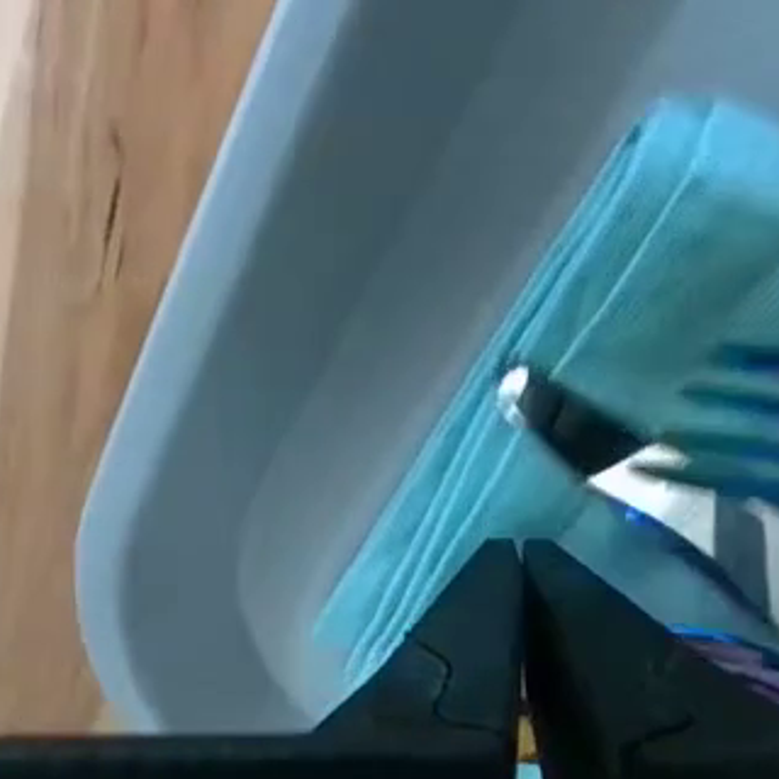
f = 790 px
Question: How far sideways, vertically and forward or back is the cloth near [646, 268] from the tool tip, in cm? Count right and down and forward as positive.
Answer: 1.3, -4.3, 0.1

